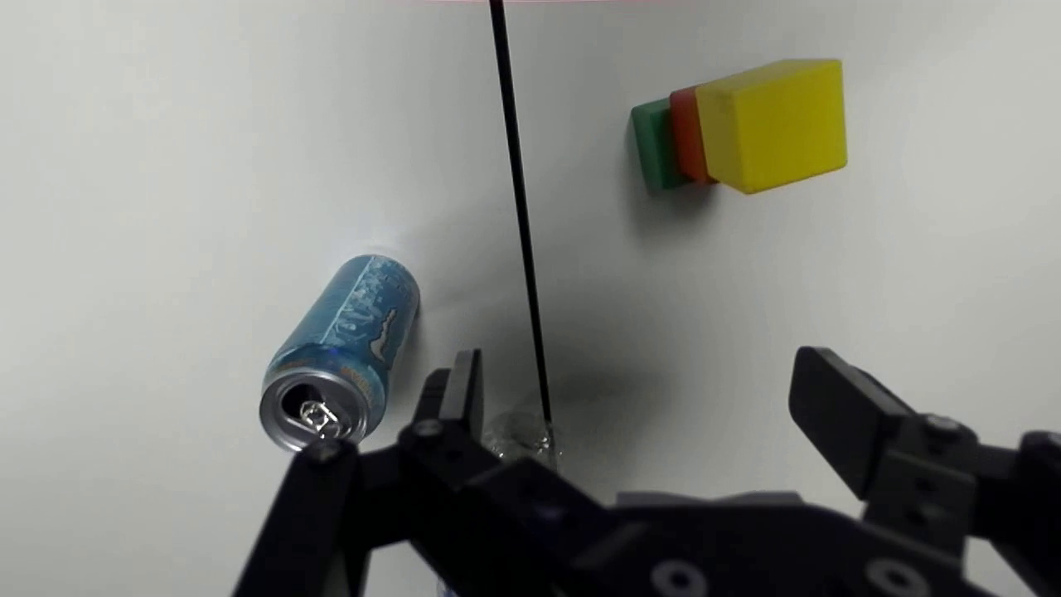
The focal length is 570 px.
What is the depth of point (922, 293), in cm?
46.1
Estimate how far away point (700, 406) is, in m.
0.496
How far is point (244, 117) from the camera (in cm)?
38.6
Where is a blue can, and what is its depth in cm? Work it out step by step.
Location: (345, 347)
Opposite edges: (287, 337), (391, 371)
Apparent span = sqrt((391 - 287)^2 + (371 - 337)^2) = 109 px
Actual span: about 5.7 cm
Distance from the camera = focal length * actual span / apparent span = 570 * 5.7 / 109 = 29.8 cm
